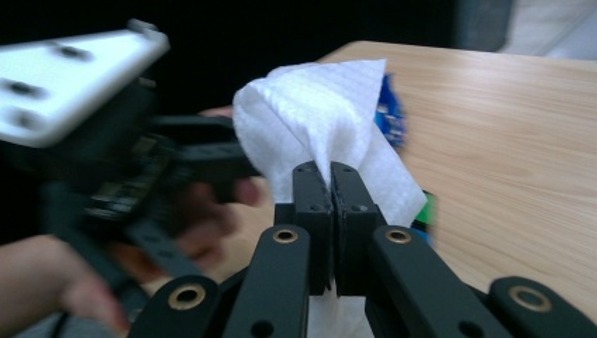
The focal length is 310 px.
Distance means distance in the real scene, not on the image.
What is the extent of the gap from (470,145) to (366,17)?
126.4 cm

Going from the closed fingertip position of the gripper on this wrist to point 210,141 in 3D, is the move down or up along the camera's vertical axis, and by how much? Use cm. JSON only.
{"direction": "up", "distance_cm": 2.1}

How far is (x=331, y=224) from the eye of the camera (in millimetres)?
81

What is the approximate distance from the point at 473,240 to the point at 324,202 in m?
0.208

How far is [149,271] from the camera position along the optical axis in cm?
14.6

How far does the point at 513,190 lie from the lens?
26.5cm

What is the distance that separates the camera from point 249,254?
282 mm

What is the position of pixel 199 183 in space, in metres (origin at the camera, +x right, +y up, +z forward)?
(-0.056, -0.009, 0.175)

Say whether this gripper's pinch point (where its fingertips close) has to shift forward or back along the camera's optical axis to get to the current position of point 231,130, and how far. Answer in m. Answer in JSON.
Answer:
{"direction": "forward", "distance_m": 0.053}

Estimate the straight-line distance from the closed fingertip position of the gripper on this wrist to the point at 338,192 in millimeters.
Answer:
25

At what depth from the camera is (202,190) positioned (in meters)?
0.177

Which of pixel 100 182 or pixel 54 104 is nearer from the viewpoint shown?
pixel 54 104

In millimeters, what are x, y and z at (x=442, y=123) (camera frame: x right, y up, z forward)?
(172, 54, 361)

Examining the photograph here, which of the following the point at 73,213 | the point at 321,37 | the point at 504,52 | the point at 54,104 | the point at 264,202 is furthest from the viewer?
the point at 504,52

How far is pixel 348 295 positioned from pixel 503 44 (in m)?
2.100

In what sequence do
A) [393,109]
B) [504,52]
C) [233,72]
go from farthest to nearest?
[504,52], [233,72], [393,109]

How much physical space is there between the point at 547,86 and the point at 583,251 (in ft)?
0.803

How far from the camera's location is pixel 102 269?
0.119m

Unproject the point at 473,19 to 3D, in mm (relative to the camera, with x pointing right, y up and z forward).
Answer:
(800, 680, 1378)

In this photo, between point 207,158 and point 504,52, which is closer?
point 207,158

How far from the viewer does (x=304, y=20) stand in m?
1.140

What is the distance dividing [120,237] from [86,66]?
7.1cm

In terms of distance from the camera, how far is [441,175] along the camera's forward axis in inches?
11.75

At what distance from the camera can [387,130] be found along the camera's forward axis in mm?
346

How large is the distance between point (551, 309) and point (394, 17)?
1.501 metres

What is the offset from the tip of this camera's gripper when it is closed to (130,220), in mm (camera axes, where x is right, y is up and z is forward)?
(-81, -16, 19)

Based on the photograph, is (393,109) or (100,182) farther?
(393,109)
